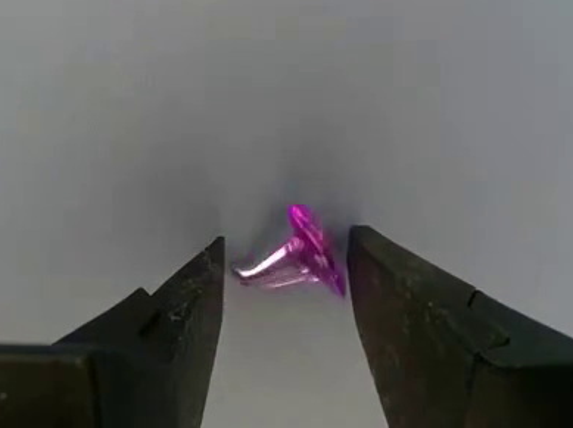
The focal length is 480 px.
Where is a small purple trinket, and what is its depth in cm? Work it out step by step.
Position in the image: (295, 259)
Edges: (289, 284), (299, 205)
Apparent size = √((299 − 289)² + (284 − 205)²) = 80 px
True size ≈ 1.8 cm
Distance from the camera = focal length × true size ÷ apparent size = 480 × 1.8 ÷ 80 = 10.8 cm
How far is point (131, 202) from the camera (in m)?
0.099
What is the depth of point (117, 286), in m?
0.102
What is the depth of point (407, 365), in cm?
7.4
